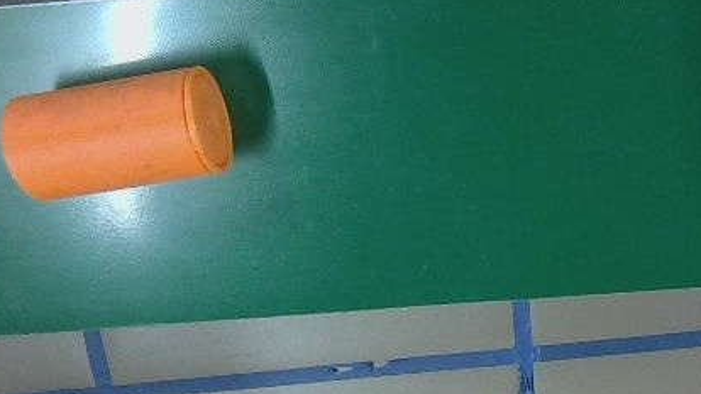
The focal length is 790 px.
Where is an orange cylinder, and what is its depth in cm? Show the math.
Pixel: (148, 129)
Edges: (4, 153), (228, 115)
Size in pixels = sqrt((228 - 4)^2 + (153 - 115)^2) = 227 px
True size ≈ 9.1 cm
Distance = focal length * true size / size in pixels = 790 * 9.1 / 227 = 31.7 cm
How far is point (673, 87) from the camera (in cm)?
34.6
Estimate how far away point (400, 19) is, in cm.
33.9
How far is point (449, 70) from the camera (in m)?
0.344
